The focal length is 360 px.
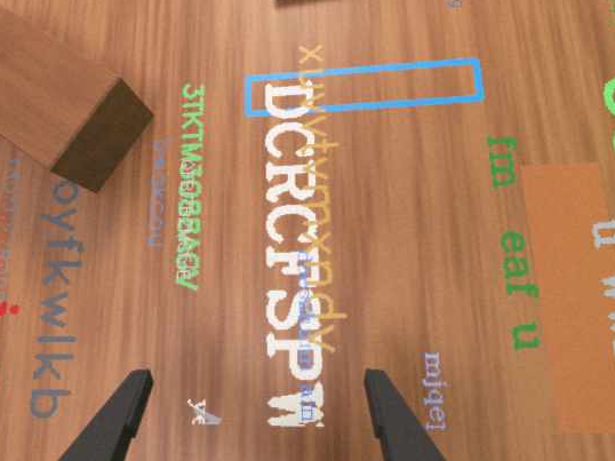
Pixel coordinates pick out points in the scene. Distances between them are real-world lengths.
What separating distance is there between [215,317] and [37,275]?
9.8 centimetres

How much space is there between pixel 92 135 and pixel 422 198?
0.519 ft

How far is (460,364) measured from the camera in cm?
16.5

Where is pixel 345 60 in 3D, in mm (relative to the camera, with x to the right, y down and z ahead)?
(20, -90, 196)

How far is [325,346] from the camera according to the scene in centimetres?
16.8

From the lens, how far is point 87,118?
0.15 meters

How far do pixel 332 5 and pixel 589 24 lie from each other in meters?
0.13

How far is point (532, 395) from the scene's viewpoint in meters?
0.16

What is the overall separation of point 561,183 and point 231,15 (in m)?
0.19

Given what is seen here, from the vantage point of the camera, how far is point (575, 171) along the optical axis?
0.18 meters

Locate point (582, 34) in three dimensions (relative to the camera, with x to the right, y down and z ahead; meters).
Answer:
(0.136, -0.097, 0.194)

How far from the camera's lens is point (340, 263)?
17.5 cm

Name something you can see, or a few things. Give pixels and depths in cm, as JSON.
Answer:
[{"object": "block", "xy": [28, 87], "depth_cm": 15.8}]

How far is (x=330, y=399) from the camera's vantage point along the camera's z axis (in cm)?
16.4

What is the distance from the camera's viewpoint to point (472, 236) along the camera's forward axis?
0.577ft
